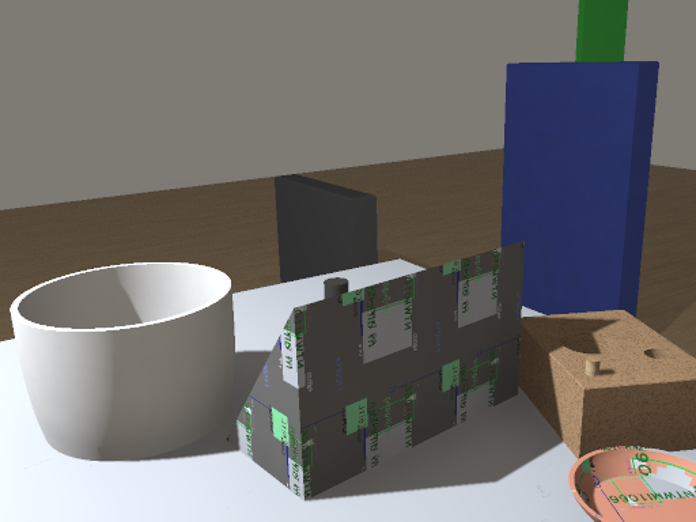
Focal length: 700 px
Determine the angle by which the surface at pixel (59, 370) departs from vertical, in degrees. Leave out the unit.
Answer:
1
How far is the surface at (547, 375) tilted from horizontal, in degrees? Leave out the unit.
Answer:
90
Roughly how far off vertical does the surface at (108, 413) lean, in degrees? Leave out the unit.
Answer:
5
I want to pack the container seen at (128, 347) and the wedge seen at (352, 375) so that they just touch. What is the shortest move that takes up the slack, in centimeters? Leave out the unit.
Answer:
1.3
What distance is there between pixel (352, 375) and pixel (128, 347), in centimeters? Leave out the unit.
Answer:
10.8
